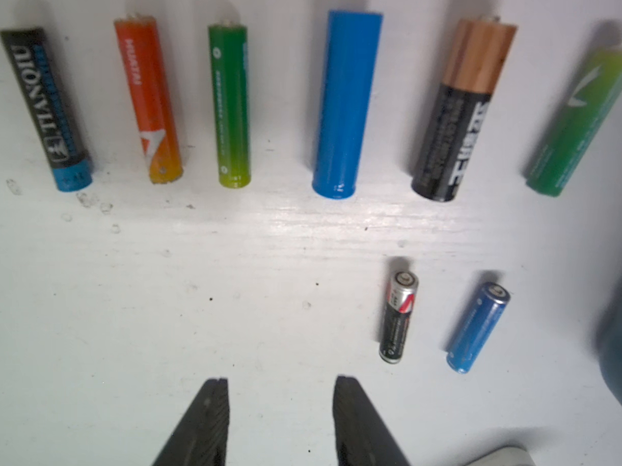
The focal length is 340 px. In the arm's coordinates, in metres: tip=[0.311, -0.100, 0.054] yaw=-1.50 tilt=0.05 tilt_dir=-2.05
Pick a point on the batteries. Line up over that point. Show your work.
Batteries: pixel (349, 104)
Spot straight below the gripper: (280, 277)
Error right in the picture ≈ 0.019 m
Error up in the picture ≈ 0.067 m
Picture right, in the arm's axes = (cos(yaw), sin(yaw)) = (cos(-1.50), sin(-1.50)) = (0.071, -0.997)
Picture up, in the arm's axes = (-sin(yaw), cos(yaw)) = (0.997, 0.071)
Move = error right * picture right + error up * picture up = 0.019 * (0.071, -0.997) + 0.067 * (0.997, 0.071) = (0.068, -0.014) m
New position = tip + move = (0.311, -0.100) + (0.068, -0.014) = (0.379, -0.114) m
Distance to move = sqrt(0.068^2 + (-0.014)^2) = 0.069 m
Lined up already (within 0.02 m)? 0.069 >= 0.02, so no
